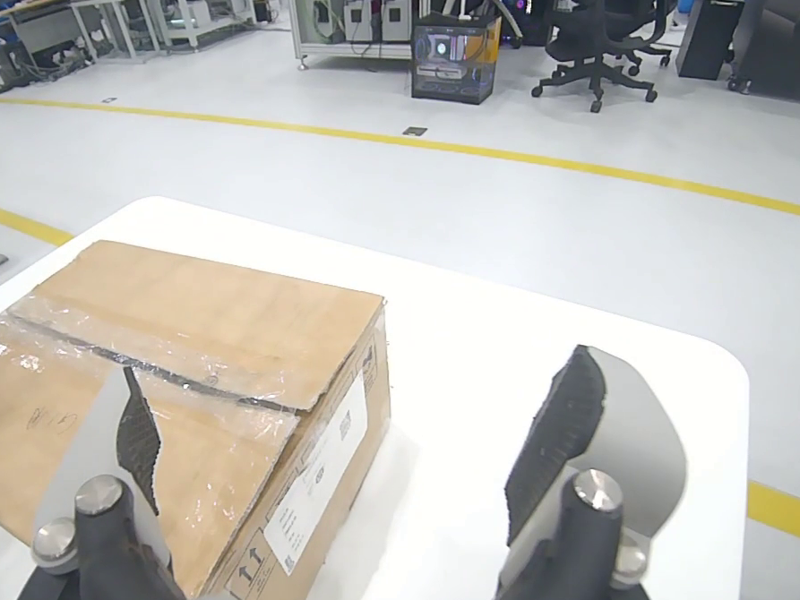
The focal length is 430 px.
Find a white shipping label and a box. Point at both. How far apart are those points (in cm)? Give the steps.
White shipping label: at (306, 498), depth ≈ 28.2 cm
Box: at (262, 377), depth ≈ 28.0 cm
Offset across the image ≈ 8.4 cm
Depth offset = 28.2 - 28.0 = 0.2 cm
Straight-line distance = sqrt(offset across the image^2 + depth offset^2) = sqrt(8.4^2 + 0.2^2) = 8.4 cm
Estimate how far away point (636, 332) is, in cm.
47.2
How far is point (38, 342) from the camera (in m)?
0.331
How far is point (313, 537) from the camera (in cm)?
31.3
